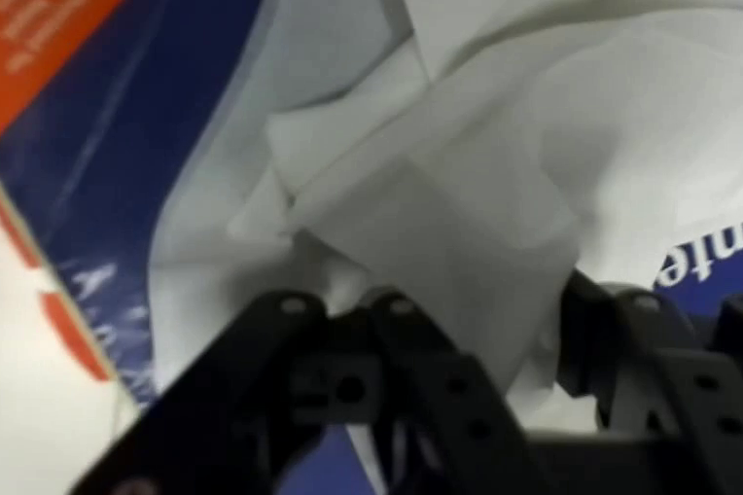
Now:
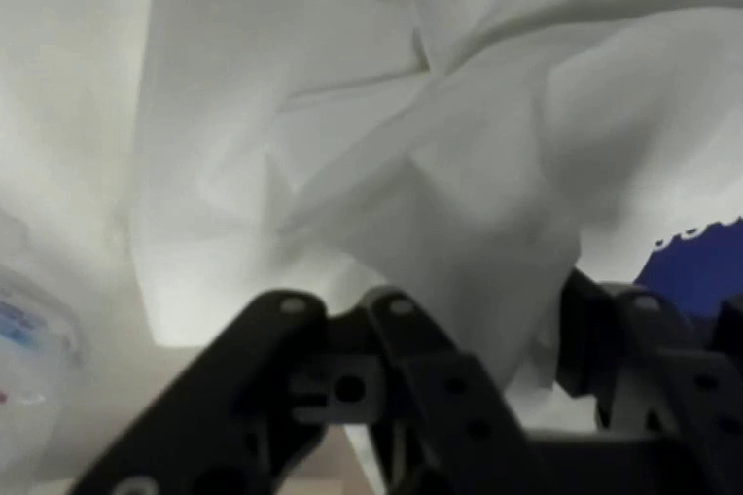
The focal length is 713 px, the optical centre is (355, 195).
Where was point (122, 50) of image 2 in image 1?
out of view
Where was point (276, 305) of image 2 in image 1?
on the gripper
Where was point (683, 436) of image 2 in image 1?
on the gripper
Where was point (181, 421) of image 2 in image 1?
on the gripper
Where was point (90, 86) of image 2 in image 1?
out of view
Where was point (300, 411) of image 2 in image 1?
on the gripper
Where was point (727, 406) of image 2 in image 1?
on the gripper
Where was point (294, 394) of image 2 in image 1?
on the gripper
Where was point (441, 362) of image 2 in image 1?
on the gripper
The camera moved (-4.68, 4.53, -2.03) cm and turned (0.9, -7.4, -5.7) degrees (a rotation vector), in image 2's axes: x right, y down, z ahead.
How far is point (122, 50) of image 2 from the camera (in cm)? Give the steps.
In image 1: out of view, so can't triangulate
Estimated depth ≈ 19.7 cm
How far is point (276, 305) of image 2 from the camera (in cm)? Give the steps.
In image 1: it moves with the camera, so can't triangulate
Estimated depth ≈ 12.5 cm
